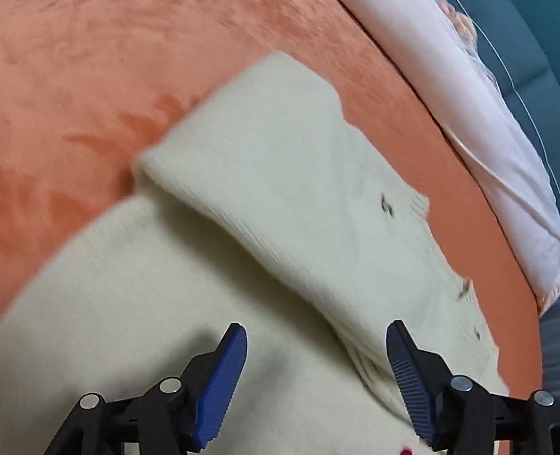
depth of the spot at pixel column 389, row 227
25.4 centimeters
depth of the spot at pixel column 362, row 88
38.0 centimeters
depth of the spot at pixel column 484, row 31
92.9 centimeters
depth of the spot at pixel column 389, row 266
22.3 centimeters
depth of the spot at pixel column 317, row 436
12.9 centimeters
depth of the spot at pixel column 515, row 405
5.4 centimeters
